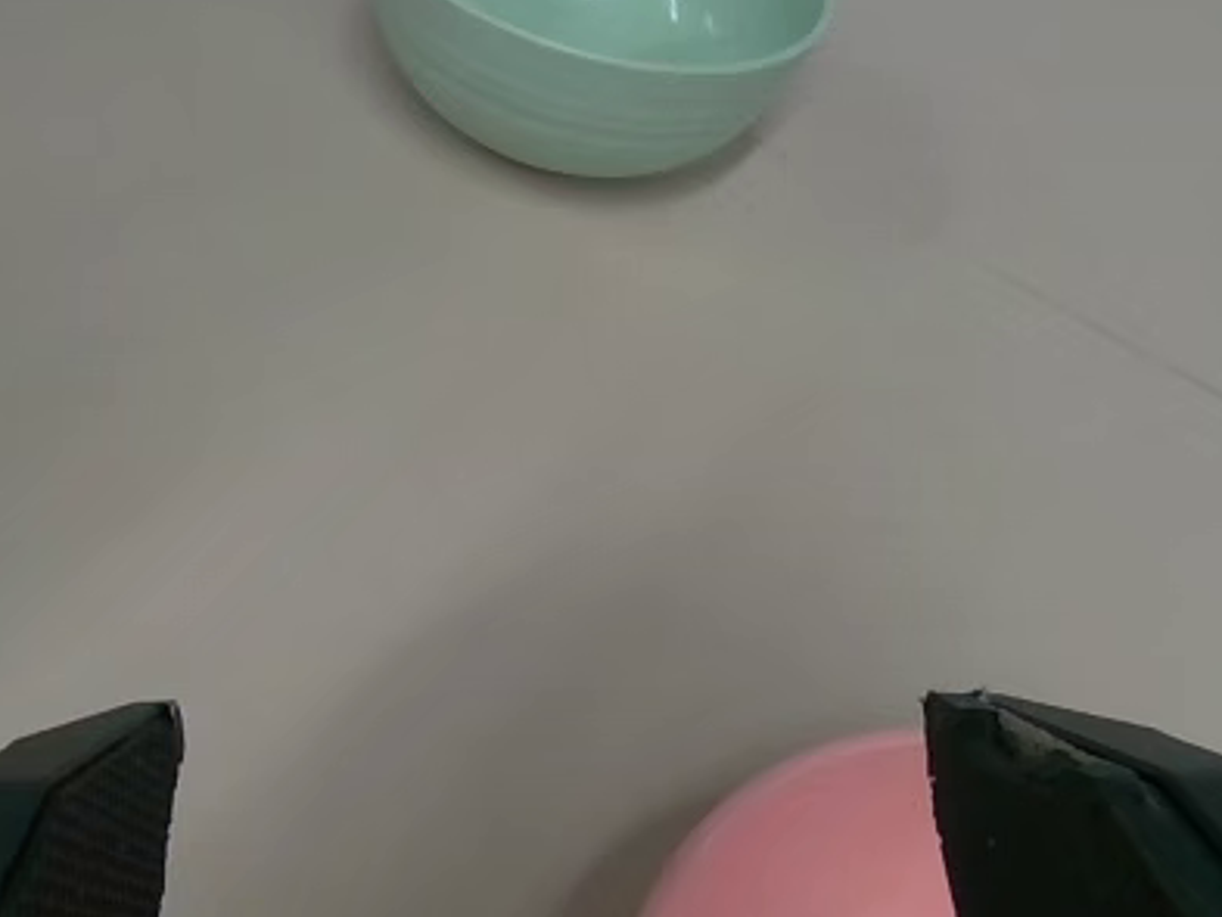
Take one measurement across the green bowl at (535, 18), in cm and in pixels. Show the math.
Actual size ≈ 12.2 cm
Edges: (377, 18), (825, 18)
Apparent size = 825 - 377 = 448 px
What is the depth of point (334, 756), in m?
0.230
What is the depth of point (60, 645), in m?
0.233
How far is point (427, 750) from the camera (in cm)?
23.4
